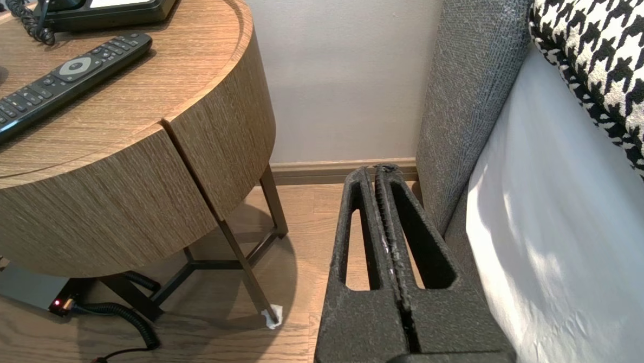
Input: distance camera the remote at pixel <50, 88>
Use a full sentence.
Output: The camera sees the remote at pixel <50, 88> at a depth of 32.9cm.
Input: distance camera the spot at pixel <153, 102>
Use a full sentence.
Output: The camera sees the spot at pixel <153, 102> at a depth of 32.8cm.
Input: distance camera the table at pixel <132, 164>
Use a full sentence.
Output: The camera sees the table at pixel <132, 164> at a depth of 30.6cm.
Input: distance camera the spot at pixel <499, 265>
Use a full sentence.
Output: The camera sees the spot at pixel <499, 265> at a depth of 50.2cm.
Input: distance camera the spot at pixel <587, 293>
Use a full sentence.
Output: The camera sees the spot at pixel <587, 293> at a depth of 35.4cm.
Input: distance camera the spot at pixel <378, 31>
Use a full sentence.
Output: The camera sees the spot at pixel <378, 31> at a depth of 65.8cm.
